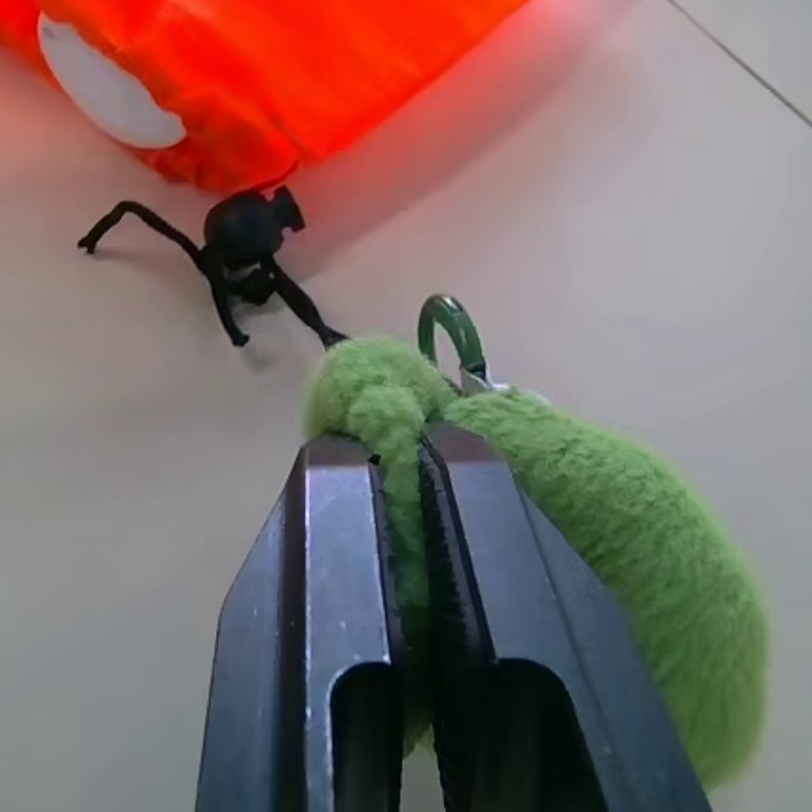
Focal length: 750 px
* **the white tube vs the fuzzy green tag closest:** the fuzzy green tag
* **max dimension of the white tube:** 40 millimetres
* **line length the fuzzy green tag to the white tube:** 142 millimetres
